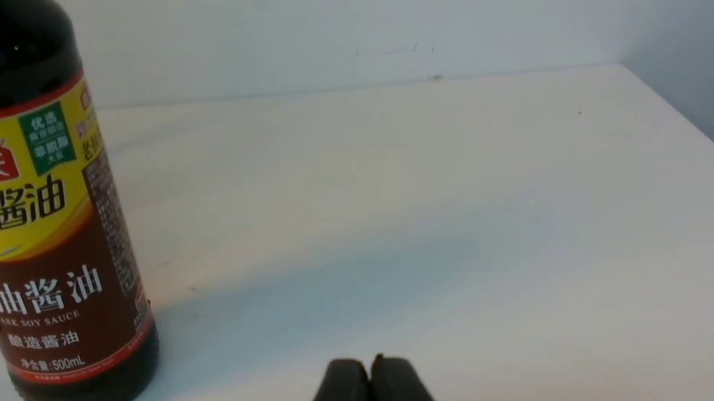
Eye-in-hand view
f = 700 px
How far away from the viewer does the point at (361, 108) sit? The point at (361, 108) sits about 59.0 cm away.
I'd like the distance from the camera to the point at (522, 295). I'd say 38.1 cm.
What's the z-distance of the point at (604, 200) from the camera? Maybe 45.8 cm.
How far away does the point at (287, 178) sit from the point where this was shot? Roughly 49.7 cm from the viewpoint.
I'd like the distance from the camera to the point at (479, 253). The point at (479, 253) sits about 41.3 cm away.
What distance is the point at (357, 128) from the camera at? 55.7 cm.
